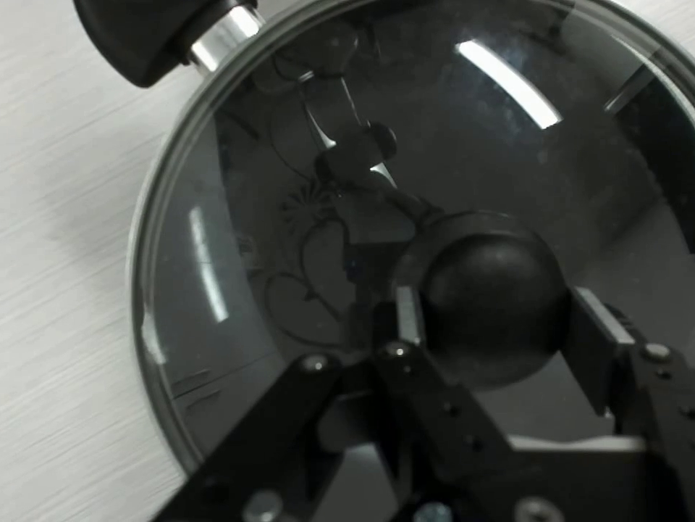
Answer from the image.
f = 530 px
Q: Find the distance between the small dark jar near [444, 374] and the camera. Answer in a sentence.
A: The camera can't see the small dark jar from here.
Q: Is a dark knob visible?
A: yes
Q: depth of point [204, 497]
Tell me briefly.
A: 85 mm.
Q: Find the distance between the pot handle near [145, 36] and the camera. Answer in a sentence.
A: The depth is 212 mm.
